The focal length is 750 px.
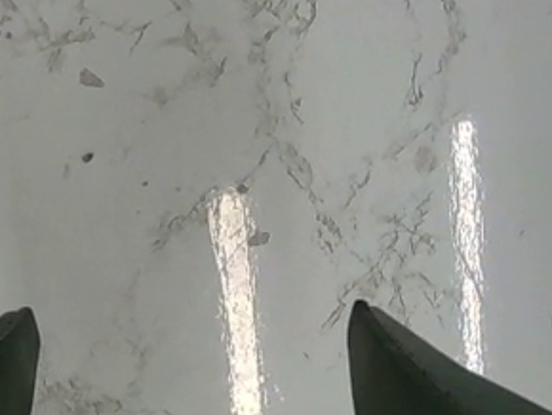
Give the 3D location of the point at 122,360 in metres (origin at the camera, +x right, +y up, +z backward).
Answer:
(-0.069, -0.069, -0.327)

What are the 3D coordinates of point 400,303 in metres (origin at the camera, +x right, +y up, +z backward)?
(0.061, -0.047, -0.374)

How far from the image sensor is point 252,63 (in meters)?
0.342

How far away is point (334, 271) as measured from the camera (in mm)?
361

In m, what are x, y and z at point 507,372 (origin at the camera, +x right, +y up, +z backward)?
(0.119, -0.086, -0.398)

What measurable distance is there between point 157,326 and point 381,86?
0.509 feet

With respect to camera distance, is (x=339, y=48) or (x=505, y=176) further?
(x=505, y=176)

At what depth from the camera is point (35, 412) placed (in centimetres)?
31.5

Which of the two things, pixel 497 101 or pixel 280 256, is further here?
pixel 497 101

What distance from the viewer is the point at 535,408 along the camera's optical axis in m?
0.096

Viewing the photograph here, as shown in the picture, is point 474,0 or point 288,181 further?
point 474,0

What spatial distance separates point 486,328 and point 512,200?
0.066 meters

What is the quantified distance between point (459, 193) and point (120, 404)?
19.4 cm

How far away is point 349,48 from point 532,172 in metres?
0.118

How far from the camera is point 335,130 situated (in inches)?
14.09

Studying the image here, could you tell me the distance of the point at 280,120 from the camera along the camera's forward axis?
0.348 m

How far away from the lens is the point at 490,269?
391mm

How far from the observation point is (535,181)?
398 mm

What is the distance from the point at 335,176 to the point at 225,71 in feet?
0.236

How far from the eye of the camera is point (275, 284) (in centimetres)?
35.1

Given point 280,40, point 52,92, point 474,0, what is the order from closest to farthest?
point 52,92
point 280,40
point 474,0

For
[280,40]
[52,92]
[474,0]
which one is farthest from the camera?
[474,0]

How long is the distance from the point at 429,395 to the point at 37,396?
25.5 cm
